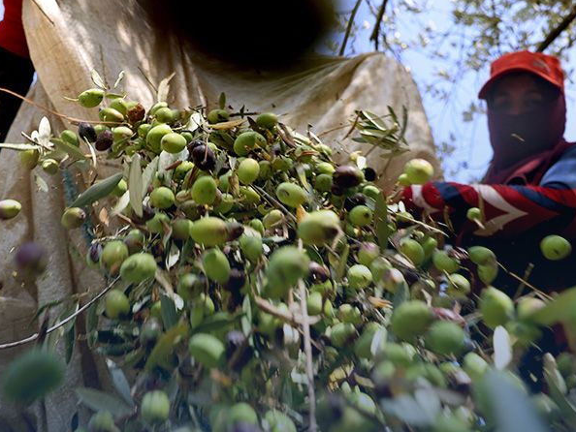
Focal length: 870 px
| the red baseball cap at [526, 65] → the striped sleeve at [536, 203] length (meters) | 0.53 |
